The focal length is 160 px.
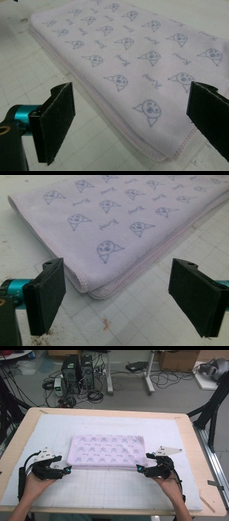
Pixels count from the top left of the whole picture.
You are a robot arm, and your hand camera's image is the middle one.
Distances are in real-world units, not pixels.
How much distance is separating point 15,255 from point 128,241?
0.129m

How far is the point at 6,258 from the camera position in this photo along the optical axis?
162 mm

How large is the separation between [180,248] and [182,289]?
13.1 centimetres

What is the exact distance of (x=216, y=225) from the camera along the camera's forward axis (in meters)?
0.246

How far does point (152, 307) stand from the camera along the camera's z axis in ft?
0.504

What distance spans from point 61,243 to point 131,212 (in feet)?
0.353

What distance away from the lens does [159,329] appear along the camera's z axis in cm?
14.3

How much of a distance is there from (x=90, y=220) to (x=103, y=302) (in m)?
0.106

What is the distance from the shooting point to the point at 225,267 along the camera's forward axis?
0.198 meters

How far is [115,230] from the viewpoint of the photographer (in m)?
0.191

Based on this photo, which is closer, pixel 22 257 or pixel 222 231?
pixel 22 257

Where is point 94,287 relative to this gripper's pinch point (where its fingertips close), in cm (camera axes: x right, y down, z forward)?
(-2.0, 1.7, 2.8)

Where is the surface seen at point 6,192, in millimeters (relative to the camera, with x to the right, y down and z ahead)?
(-170, -108, 231)

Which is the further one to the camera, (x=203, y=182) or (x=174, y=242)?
(x=203, y=182)

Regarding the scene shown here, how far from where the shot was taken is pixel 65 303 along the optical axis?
0.143 meters

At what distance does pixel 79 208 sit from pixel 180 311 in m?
0.171

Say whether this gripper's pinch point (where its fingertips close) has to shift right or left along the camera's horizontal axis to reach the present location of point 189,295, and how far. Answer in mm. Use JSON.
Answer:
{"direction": "right", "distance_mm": 38}

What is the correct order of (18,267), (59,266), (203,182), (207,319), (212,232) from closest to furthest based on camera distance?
1. (207,319)
2. (59,266)
3. (18,267)
4. (212,232)
5. (203,182)

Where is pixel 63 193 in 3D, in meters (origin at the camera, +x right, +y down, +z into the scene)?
(-0.074, -0.096, 0.217)

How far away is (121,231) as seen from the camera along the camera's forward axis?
0.626 feet

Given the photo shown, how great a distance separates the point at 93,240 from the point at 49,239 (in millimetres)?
48

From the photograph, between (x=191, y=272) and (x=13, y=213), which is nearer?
(x=191, y=272)

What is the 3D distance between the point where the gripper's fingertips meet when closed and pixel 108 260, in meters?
0.048

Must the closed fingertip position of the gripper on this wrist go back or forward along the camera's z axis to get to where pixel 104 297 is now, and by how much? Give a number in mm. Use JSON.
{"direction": "forward", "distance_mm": 35}

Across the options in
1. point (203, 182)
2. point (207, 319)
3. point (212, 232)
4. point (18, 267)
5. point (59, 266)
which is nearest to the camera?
point (207, 319)

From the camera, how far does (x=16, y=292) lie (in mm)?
73

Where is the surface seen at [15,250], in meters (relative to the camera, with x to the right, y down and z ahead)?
(-0.114, -0.012, 0.171)
